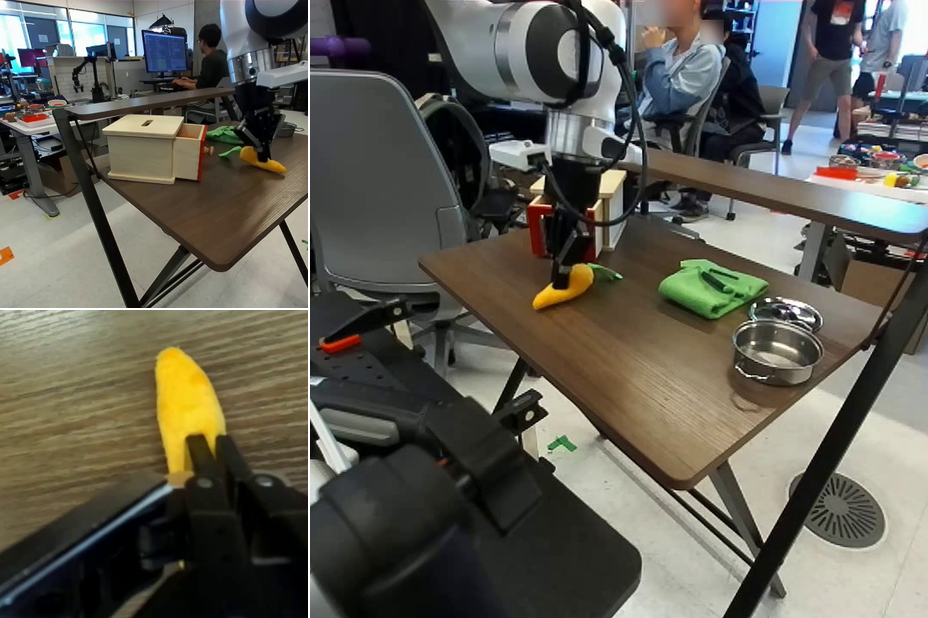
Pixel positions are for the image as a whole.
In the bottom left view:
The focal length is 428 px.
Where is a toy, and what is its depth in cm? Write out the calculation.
Position in the image: (184, 395)
Endpoints: (158, 420), (221, 408)
Size in the image = sqrt((221 - 158)^2 + (420 - 408)^2) = 64 px
Physical size ≈ 2.7 cm
Depth = focal length * physical size / size in the image = 428 * 2.7 / 64 = 18.1 cm
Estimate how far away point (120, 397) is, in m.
0.20
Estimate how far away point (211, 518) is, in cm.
10.1
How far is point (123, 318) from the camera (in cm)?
19.5
